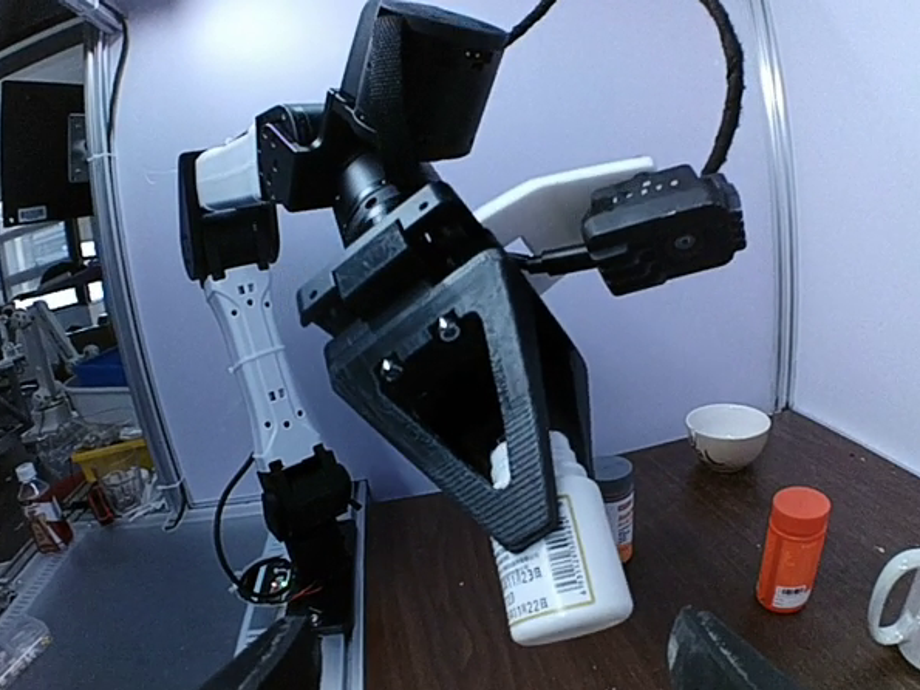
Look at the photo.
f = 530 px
Compared with the jaws, the orange bottle is off to the right.
The range from the camera to the orange bottle is 0.359 m.
